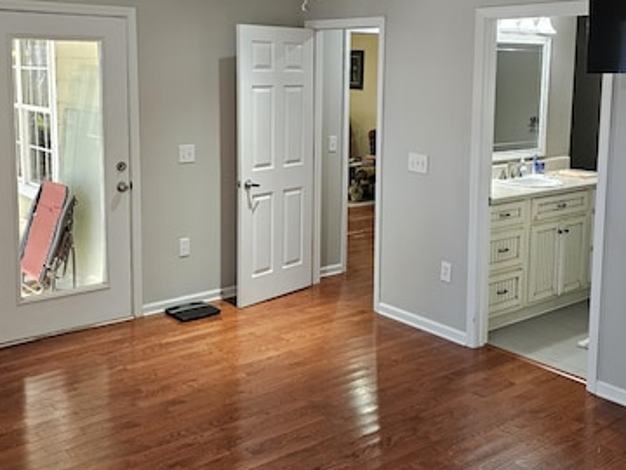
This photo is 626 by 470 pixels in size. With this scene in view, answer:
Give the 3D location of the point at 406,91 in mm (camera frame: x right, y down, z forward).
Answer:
(595, -917, 4668)

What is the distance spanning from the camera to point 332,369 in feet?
13.8

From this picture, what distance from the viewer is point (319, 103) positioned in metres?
5.43

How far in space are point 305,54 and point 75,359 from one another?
2.53 meters

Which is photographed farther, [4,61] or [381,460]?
[4,61]

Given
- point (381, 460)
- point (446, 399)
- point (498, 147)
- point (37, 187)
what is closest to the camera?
point (381, 460)

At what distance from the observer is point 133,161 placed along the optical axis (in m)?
4.74

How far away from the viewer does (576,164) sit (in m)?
5.84

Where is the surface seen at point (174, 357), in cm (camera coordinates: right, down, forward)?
(-78, 69, 434)

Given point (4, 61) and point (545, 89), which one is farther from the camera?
point (545, 89)

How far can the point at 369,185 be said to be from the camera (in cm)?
911

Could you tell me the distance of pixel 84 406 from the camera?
147 inches

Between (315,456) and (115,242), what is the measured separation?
217 centimetres

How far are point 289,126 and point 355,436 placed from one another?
2469 millimetres

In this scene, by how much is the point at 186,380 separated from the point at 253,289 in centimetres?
129

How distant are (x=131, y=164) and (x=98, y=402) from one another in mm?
1598

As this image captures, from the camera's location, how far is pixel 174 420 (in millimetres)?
3605

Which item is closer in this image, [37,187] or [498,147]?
[37,187]

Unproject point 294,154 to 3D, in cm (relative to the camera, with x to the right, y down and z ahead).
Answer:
(-13, -59, 532)

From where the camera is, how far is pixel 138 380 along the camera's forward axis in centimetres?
405

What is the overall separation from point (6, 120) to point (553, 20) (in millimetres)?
4036

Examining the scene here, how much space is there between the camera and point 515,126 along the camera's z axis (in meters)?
5.56

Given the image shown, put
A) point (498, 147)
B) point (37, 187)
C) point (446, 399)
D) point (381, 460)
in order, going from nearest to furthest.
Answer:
point (381, 460)
point (446, 399)
point (37, 187)
point (498, 147)
